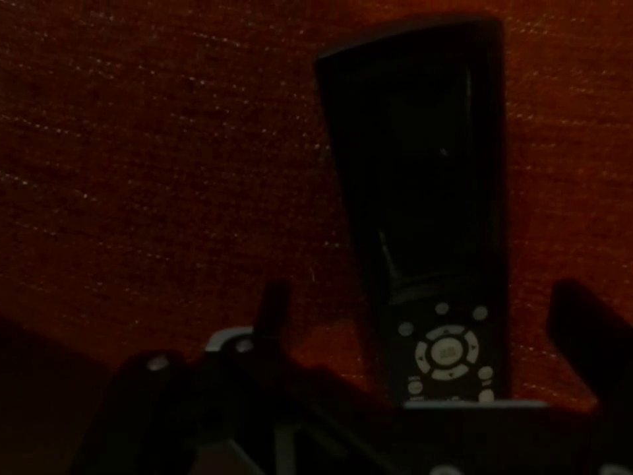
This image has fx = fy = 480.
**Check which of the black remote controller seen at x=430, y=204 and pixel x=273, y=103 is farther from the camera.**
pixel x=273, y=103

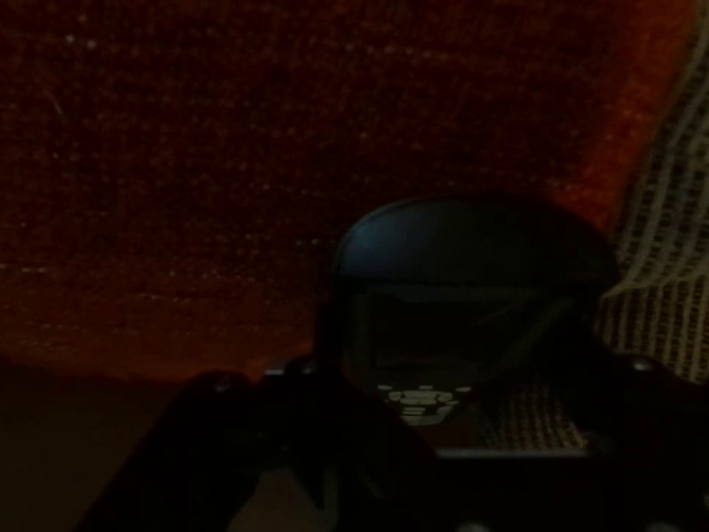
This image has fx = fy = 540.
**Check which of pixel x=537, y=388 and pixel x=351, y=56 is farther from the camera.**
pixel x=537, y=388

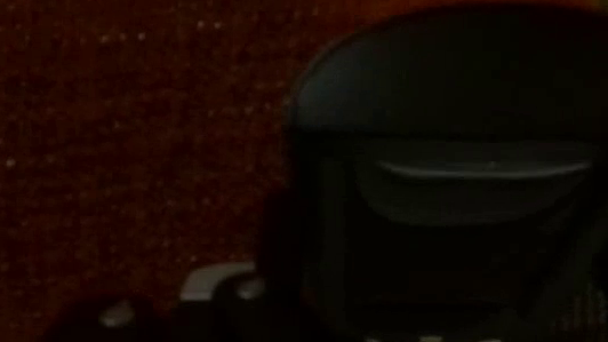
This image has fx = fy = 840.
**Check which of pixel x=301, y=283 and the remote controller seen at x=506, y=78 is farther from the camera.**
pixel x=301, y=283

